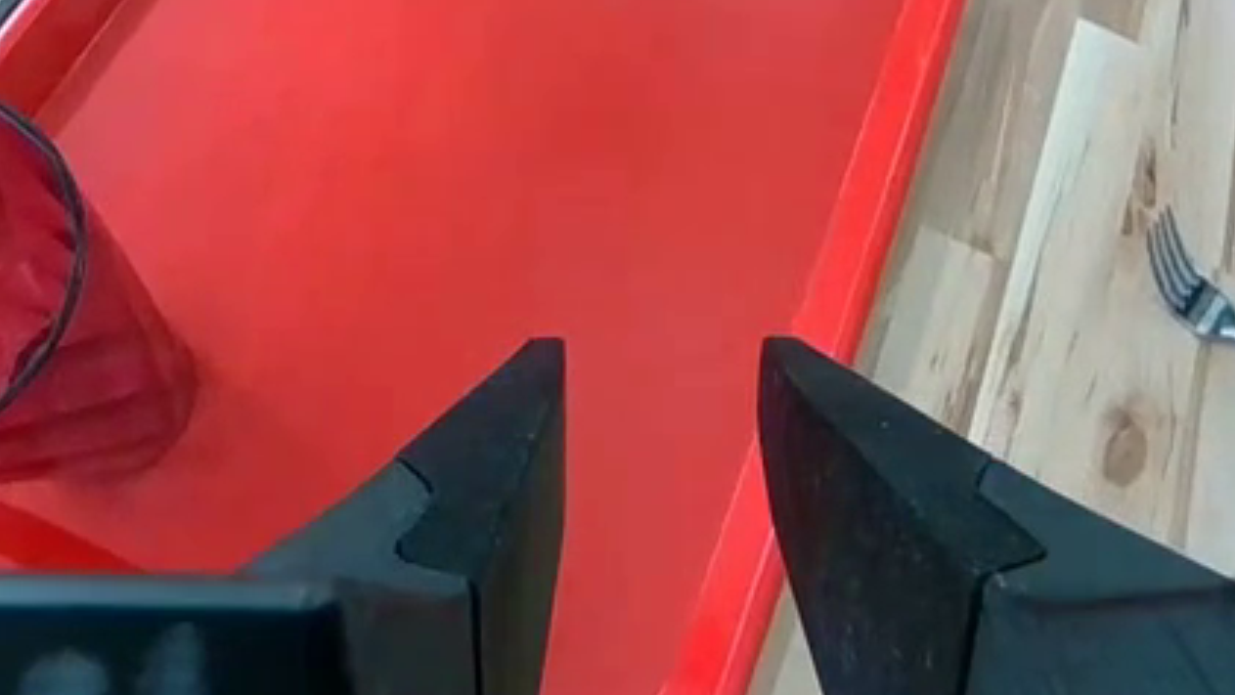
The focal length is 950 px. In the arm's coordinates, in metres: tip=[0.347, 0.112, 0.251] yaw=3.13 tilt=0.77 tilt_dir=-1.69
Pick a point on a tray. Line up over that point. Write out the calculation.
Tray: at (614, 95)
Going straight down, the gripper lands at: (540, 559)
Gap right in the image: about 0.028 m
Gap up in the image: about 0.194 m
Image right, in the arm's axes = (cos(yaw), sin(yaw)) = (cos(3.13), sin(3.13)) = (-1.000, 0.012)
Image up, in the arm's axes = (-sin(yaw), cos(yaw)) = (-0.012, -1.000)
Move = gap right * image right + gap up * image up = 0.028 * (-1.000, 0.012) + 0.194 * (-0.012, -1.000) = (-0.030, -0.194) m
Goal = tip + move = (0.347, 0.112) + (-0.030, -0.194) = (0.317, -0.082) m
Length of the move = sqrt((-0.030)^2 + (-0.194)^2) = 0.196 m
Lined up before moving (within 0.02 m)? 0.196 >= 0.02, so no
